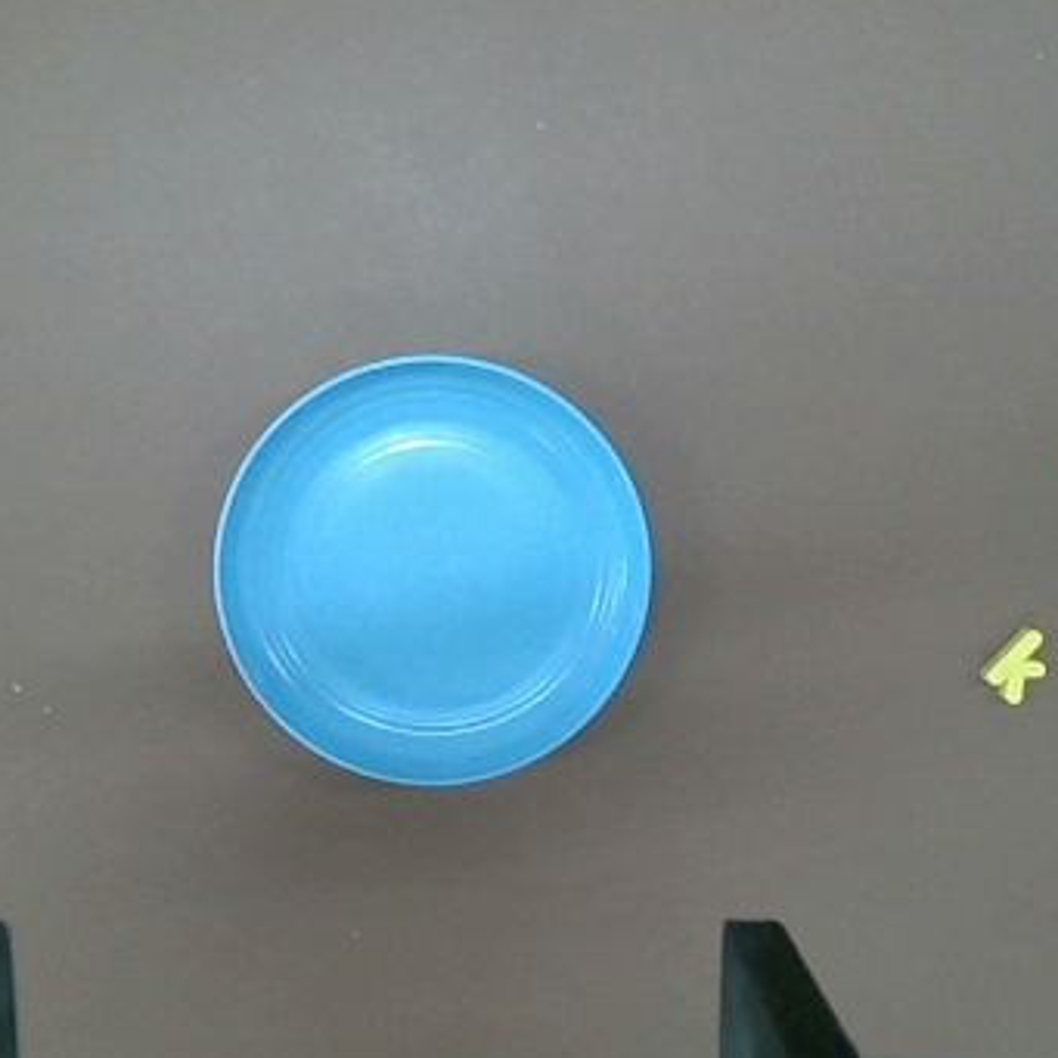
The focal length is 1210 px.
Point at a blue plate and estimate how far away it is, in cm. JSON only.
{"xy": [432, 544], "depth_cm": 56.0}
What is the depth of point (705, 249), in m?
0.555
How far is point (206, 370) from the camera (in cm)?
55.7
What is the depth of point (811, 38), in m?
0.545
